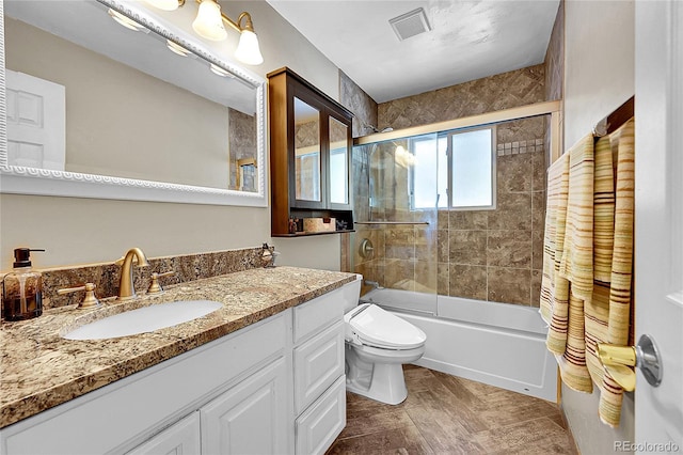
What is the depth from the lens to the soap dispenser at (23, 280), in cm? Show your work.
Edge pixels: (23, 247), (21, 320)
Actual span parallel to the image plane ~ 20.3 cm
Apparent span = sqrt((23 - 21)**2 + (320 - 247)**2) = 73 px
Focal length ~ 280 px
Depth = focal length * actual span / apparent span = 280 * 20.3 / 73 = 77.9 cm
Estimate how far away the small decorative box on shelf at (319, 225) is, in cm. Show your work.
Edge pixels: (303, 225), (336, 225)
Actual span parallel to the image plane ~ 23.4 cm
Apparent span = 336 - 303 = 33 px
Depth = focal length * actual span / apparent span = 280 * 23.4 / 33 = 198.5 cm
